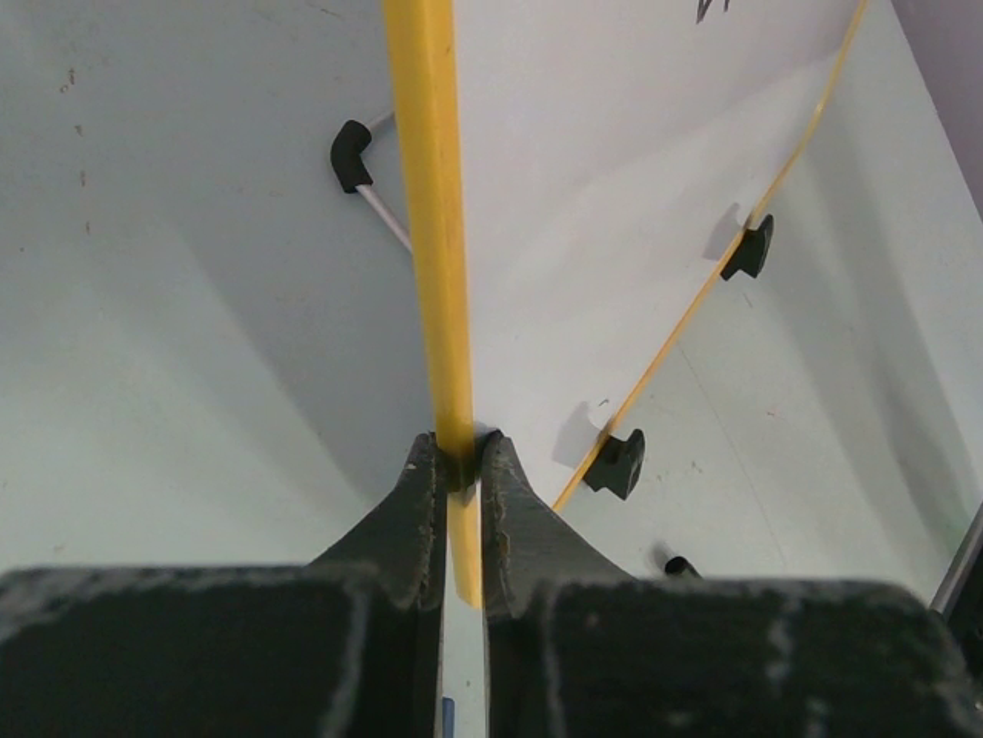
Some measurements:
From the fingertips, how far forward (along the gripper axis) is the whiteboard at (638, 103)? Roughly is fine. Around 0.04 meters.
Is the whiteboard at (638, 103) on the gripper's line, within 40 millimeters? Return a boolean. False
